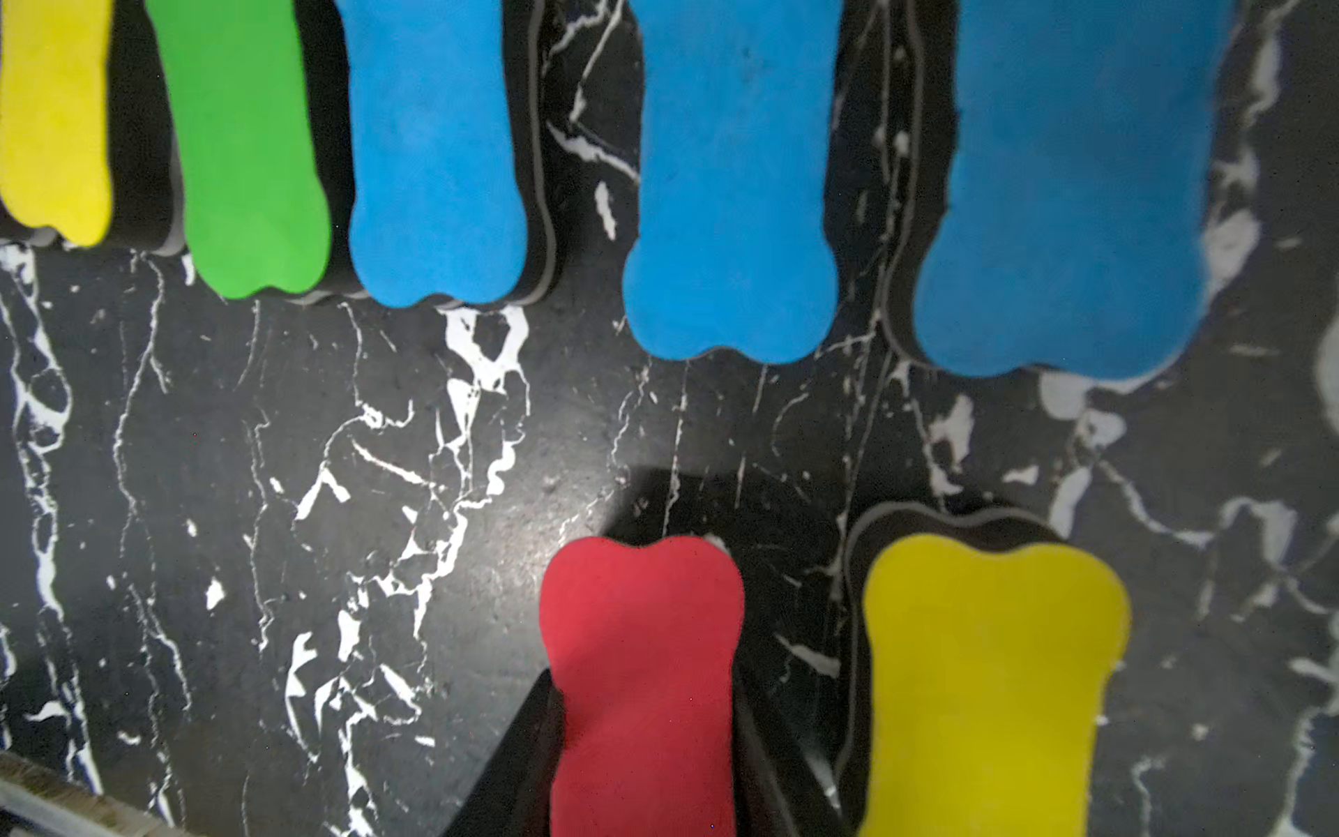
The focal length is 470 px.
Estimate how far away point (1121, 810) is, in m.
0.095
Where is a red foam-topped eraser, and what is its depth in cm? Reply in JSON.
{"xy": [639, 612], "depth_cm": 8.2}
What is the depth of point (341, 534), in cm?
13.1
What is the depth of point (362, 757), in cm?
14.0
